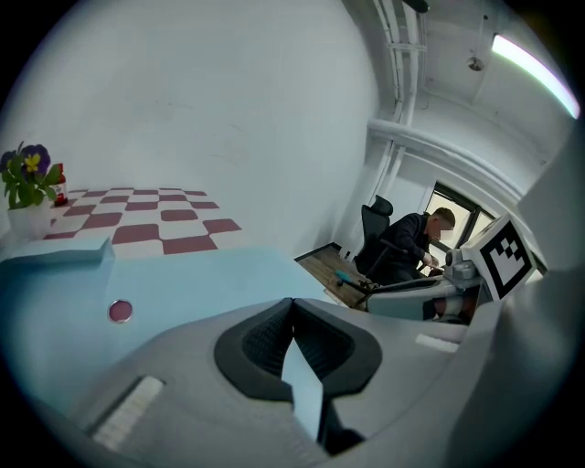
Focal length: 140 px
Is the distance from the camera to the spot at (318,134) greater than the distance to the spot at (308,311)? Yes or no?

Yes.

the camera and the spot at (343,269) less than 280 centimeters apart? Yes or no?

Yes.

Guess how far the spot at (303,132) is from the lens. No need to be exact.

77 centimeters.

Of the spot at (351,235) and the spot at (292,113), is the latter farther from the camera? Yes or no?

No.

